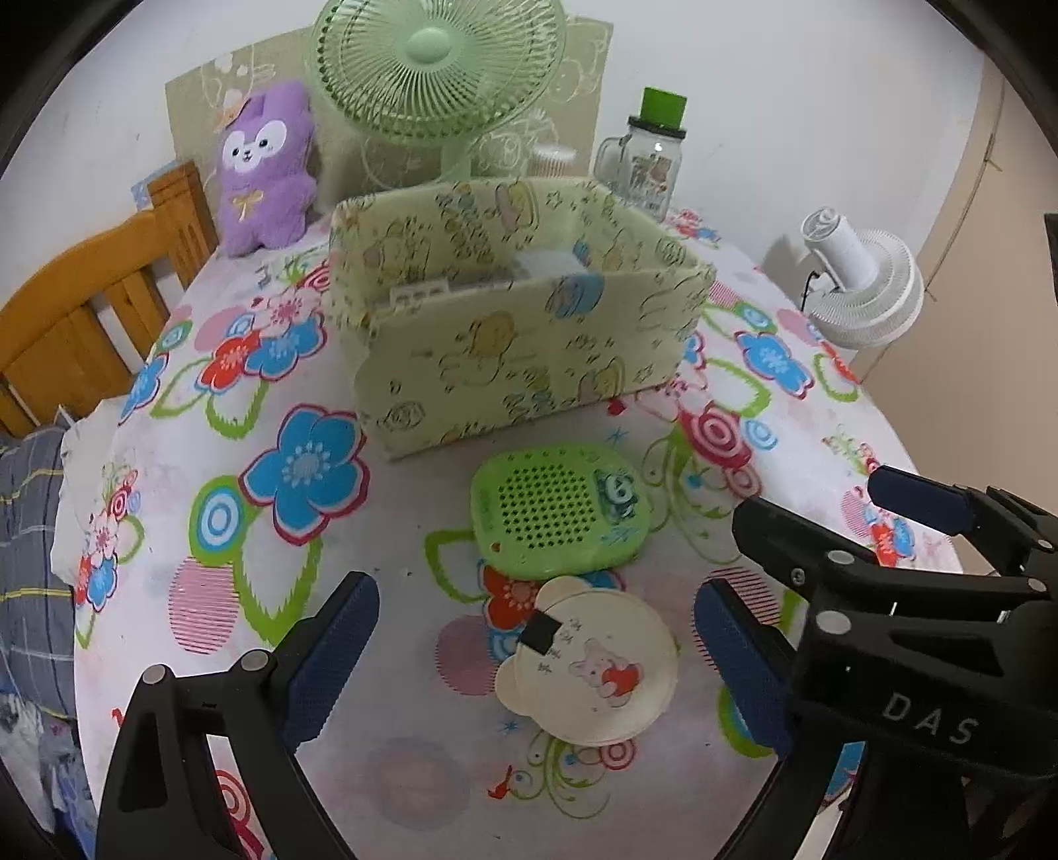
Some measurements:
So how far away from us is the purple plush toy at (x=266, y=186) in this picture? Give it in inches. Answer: 11.8 in
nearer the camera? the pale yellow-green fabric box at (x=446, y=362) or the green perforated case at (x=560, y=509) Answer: The pale yellow-green fabric box
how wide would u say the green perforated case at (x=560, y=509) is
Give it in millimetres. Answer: 92 mm
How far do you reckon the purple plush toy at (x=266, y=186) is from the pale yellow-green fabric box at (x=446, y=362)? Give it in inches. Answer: 15.4 in
